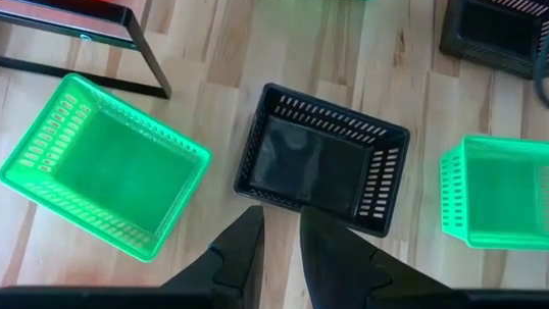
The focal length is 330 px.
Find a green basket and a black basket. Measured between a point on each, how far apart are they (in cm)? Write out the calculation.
Green basket: pixel (102, 165), depth ≈ 34.4 cm
Black basket: pixel (323, 156), depth ≈ 37.5 cm
Offset across the image ≈ 23.7 cm
Depth offset = 37.5 − 34.4 = 3.1 cm
Total distance = √(offset across the image² + depth offset²) = √(23.7² + 3.1²) = 23.9 cm
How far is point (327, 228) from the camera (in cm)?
8.6
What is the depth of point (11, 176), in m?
0.284
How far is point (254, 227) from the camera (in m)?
0.087
